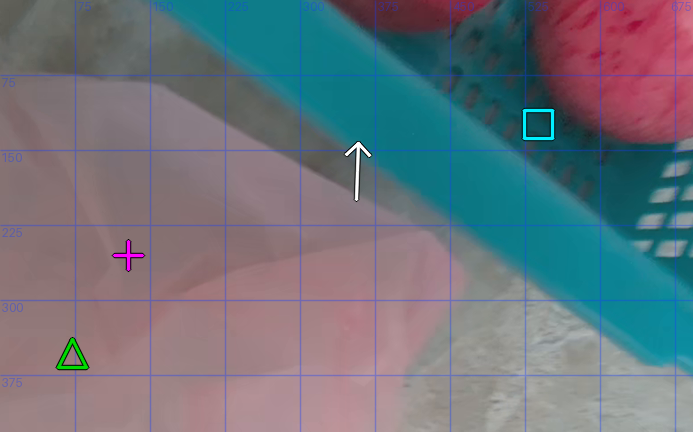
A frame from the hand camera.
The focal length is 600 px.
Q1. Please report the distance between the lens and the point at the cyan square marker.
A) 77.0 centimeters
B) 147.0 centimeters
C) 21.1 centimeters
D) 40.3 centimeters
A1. C) 21.1 centimeters

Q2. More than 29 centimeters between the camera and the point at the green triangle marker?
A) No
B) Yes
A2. A) No

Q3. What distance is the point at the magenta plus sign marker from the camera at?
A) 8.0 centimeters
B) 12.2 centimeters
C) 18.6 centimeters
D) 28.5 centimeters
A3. C) 18.6 centimeters

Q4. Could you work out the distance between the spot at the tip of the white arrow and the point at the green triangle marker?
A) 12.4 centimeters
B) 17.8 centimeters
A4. A) 12.4 centimeters

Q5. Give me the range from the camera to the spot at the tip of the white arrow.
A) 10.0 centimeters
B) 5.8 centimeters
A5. A) 10.0 centimeters

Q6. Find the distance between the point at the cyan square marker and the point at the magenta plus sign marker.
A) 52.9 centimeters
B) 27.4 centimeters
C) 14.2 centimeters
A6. C) 14.2 centimeters

